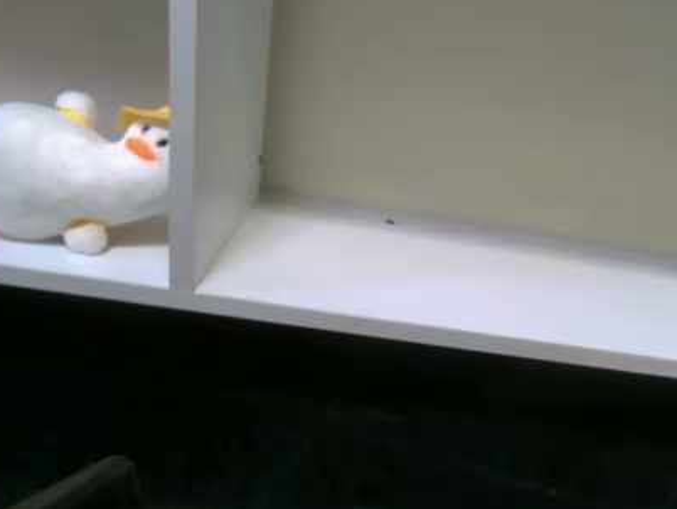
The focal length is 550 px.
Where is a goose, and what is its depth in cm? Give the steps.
Position in the image: (56, 162)
Edge pixels: (10, 236), (30, 104)
Apparent size = √((30 − 10)² + (236 − 104)²) = 134 px
Actual size ≈ 7.6 cm
Distance = focal length × actual size ÷ apparent size = 550 × 7.6 ÷ 134 = 31.2 cm
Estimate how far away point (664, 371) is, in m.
0.340
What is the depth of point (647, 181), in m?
0.491
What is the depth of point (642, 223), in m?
0.510
